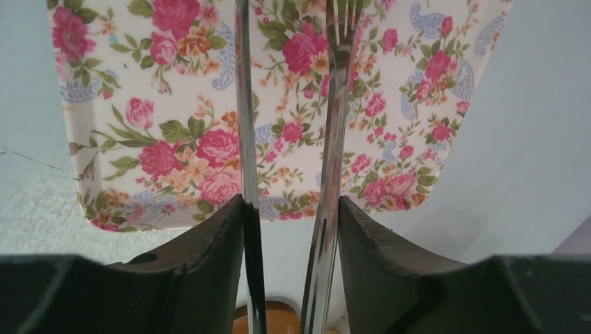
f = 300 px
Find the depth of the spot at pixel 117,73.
0.17 m
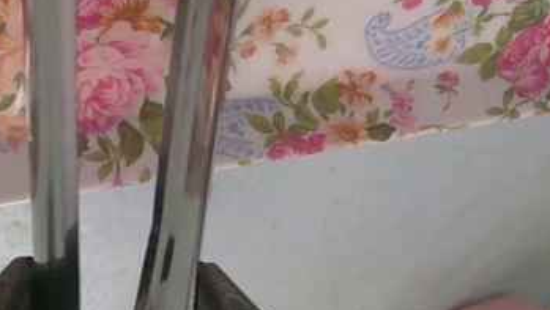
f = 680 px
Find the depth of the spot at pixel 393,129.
0.23 m
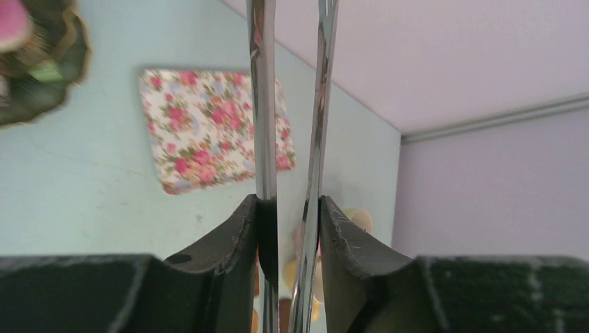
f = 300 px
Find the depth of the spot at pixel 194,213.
0.53 m
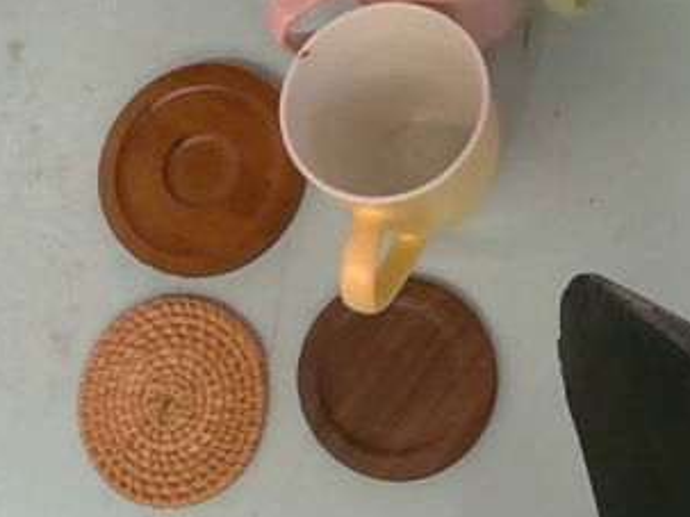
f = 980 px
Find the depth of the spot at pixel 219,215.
0.48 m
